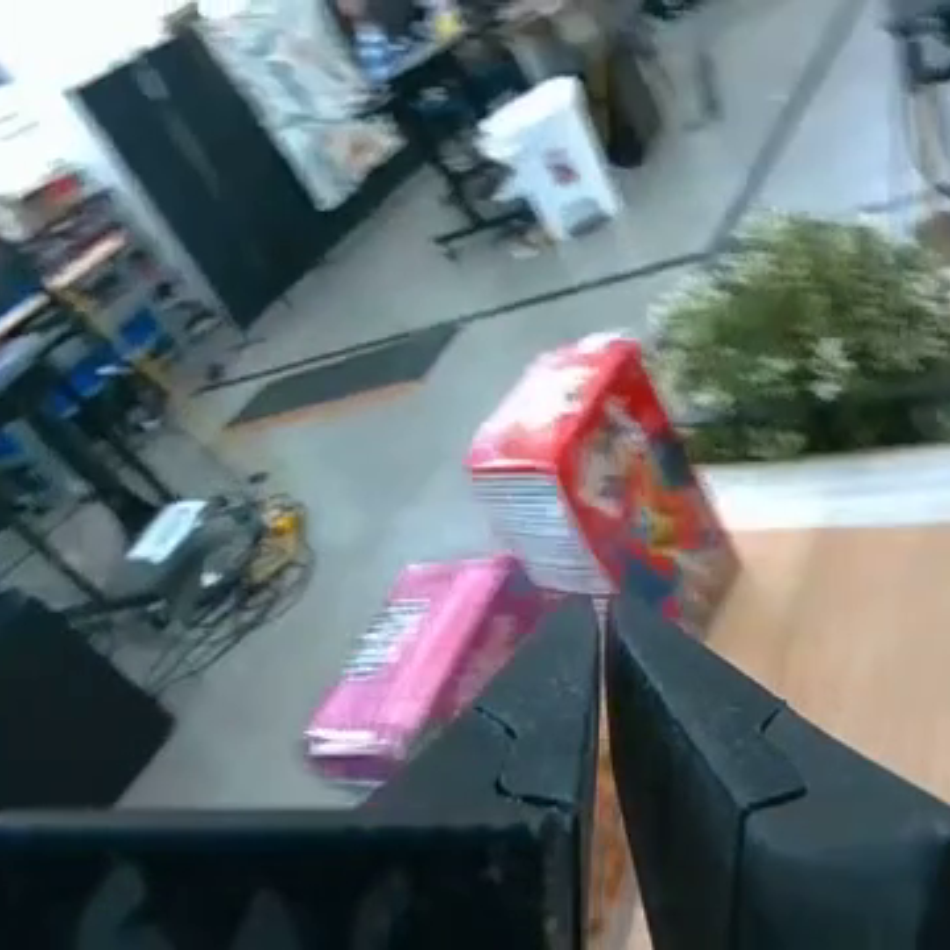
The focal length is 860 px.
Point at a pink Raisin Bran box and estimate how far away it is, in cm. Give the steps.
Position in the image: (452, 624)
Edge pixels: (323, 771), (505, 555)
Span in pixels = √((505 - 323)² + (771 - 555)²) = 282 px
Actual span ≈ 7.6 cm
Distance from the camera = focal length · actual span / span in pixels = 860 · 7.6 / 282 = 23.2 cm
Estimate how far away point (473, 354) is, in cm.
326.1
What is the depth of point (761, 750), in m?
0.066
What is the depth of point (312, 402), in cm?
376.9
